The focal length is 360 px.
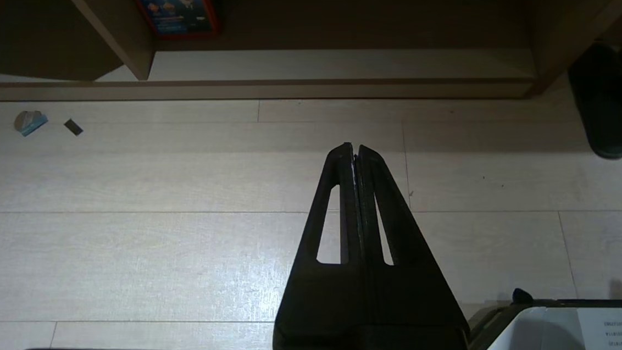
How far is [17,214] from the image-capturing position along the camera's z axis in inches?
28.05

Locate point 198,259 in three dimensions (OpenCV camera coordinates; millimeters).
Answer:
(-206, 154, 664)

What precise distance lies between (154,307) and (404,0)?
780mm

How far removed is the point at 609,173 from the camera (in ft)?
2.248

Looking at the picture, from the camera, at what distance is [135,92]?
750 millimetres

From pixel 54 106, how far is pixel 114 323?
0.487m

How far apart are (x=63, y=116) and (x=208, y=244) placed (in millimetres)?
439

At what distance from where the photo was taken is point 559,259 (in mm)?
637

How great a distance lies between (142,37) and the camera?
27.21 inches

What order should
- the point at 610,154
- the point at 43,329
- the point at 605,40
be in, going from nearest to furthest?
the point at 43,329 < the point at 610,154 < the point at 605,40

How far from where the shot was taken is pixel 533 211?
66.8cm

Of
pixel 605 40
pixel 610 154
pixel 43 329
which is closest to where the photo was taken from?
pixel 43 329

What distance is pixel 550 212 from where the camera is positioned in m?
0.666

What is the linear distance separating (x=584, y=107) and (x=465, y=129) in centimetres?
25.9

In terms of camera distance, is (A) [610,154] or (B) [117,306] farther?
(A) [610,154]

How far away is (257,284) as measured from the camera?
64.4 centimetres

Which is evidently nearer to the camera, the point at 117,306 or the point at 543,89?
the point at 117,306

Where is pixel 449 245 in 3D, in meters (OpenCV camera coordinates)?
(0.257, 0.131, 0.655)

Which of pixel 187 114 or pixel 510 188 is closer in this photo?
pixel 510 188

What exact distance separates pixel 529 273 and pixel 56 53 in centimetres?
101.9

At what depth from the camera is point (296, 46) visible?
72.7 cm

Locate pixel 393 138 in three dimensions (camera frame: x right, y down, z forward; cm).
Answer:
(17.0, -7.7, 73.2)

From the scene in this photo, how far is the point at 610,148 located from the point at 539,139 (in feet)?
0.433
